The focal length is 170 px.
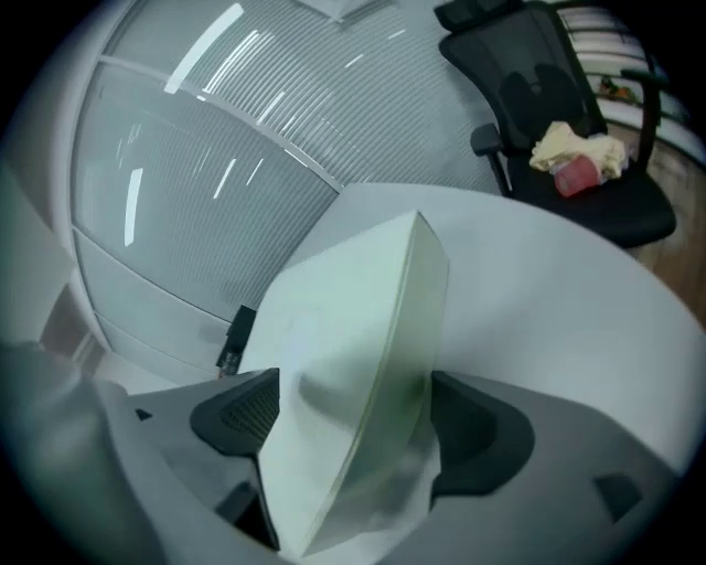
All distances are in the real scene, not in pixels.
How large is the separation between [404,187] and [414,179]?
492 millimetres

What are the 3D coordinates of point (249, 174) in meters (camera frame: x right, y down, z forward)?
(-0.385, -0.406, 0.495)

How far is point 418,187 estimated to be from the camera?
0.214m

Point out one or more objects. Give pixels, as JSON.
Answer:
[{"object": "slab", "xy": [354, 321]}]

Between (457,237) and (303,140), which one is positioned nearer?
(457,237)

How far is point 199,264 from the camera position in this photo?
653 millimetres

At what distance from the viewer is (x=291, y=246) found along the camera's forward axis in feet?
2.338

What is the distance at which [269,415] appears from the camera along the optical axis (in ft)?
0.219

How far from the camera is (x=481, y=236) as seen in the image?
11.4 cm

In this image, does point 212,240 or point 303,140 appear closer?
point 303,140

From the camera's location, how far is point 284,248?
712 mm

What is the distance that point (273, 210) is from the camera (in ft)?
1.964

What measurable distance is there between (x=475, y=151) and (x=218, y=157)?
0.819m

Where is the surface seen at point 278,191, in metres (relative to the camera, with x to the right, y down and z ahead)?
(-0.287, -0.355, 0.559)

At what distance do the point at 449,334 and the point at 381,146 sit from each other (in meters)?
0.695

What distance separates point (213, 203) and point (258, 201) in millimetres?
199

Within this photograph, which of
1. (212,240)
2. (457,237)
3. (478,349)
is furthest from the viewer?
(212,240)

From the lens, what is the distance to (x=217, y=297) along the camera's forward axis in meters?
0.793
